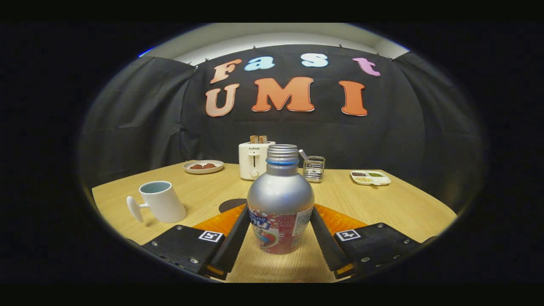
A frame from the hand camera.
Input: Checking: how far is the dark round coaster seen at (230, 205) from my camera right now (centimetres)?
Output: 35.4 cm
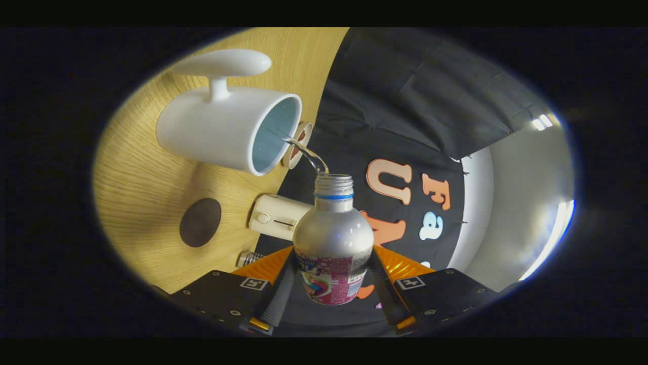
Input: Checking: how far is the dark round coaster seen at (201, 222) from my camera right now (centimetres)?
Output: 20.0 cm
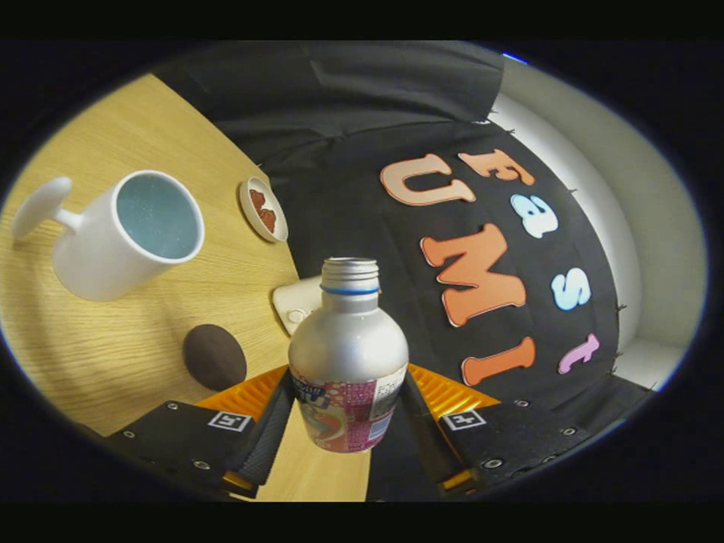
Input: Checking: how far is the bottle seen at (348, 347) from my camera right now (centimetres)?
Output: 10.4 cm
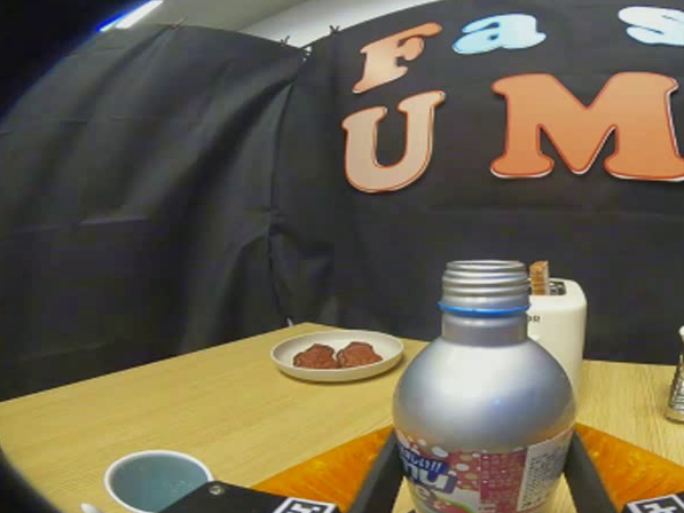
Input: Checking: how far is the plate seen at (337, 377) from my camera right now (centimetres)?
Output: 55.0 cm
